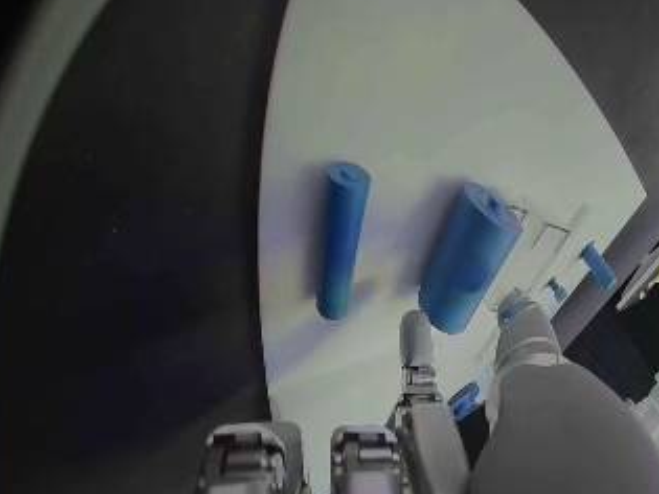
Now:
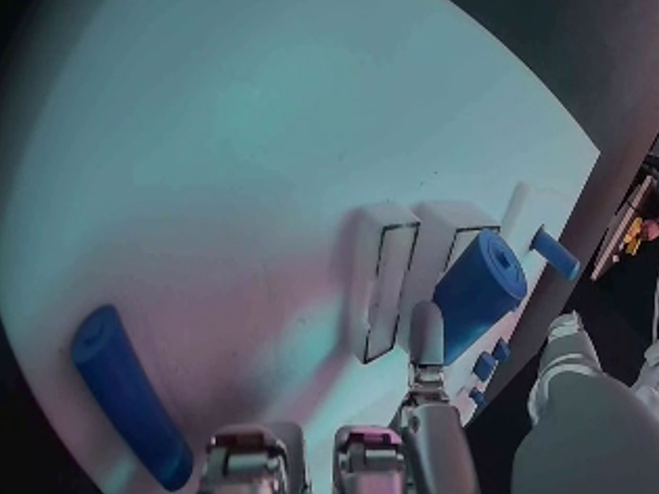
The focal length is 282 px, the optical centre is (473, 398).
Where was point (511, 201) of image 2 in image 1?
[575, 216]
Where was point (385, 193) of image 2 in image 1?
[510, 183]
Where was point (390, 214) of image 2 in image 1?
[512, 198]
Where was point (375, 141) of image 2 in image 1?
[517, 149]
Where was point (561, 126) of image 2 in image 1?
[622, 169]
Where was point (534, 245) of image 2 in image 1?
[583, 255]
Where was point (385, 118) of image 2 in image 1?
[526, 137]
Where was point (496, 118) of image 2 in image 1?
[583, 155]
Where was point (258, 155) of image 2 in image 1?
[463, 130]
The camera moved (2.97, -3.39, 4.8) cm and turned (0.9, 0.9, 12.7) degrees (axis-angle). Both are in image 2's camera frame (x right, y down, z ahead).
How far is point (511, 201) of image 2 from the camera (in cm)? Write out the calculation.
Same point in image 1: (575, 216)
Lens distortion: too large to triangulate
Depth ≈ 16.5 cm
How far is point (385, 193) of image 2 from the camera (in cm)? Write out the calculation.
Same point in image 1: (510, 183)
Lens distortion: too large to triangulate
Depth ≈ 9.1 cm
